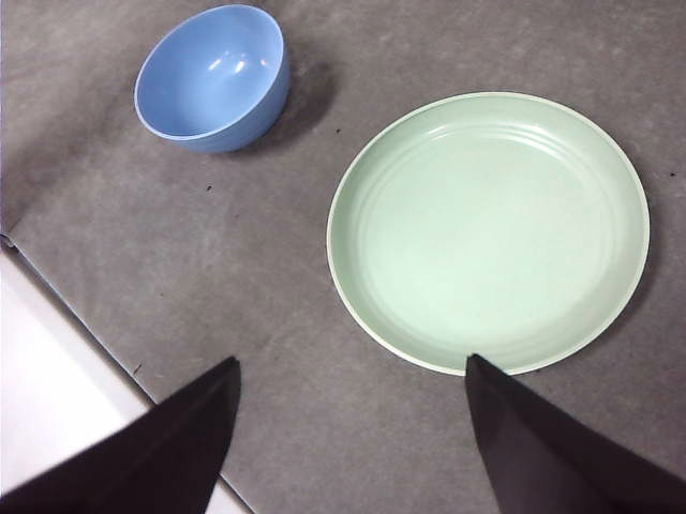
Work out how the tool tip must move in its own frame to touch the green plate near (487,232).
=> 0.092 m right, 0.033 m down, 0.209 m forward.
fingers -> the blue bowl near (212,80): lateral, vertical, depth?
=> 0.128 m left, 0.061 m up, 0.370 m forward.
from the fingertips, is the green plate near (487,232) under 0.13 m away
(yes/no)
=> No.
